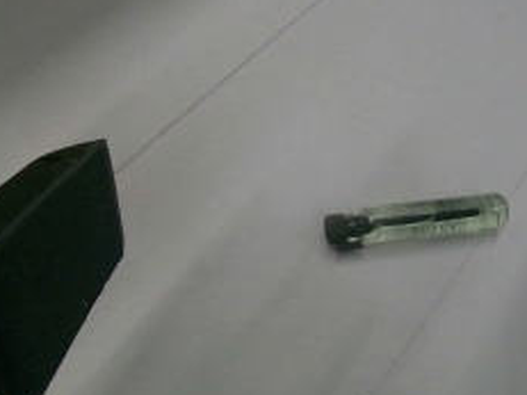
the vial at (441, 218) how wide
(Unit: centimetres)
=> Approximately 1.0 cm
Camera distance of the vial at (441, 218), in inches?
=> Approximately 5.4 in
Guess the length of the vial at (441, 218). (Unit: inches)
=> Approximately 2.1 in
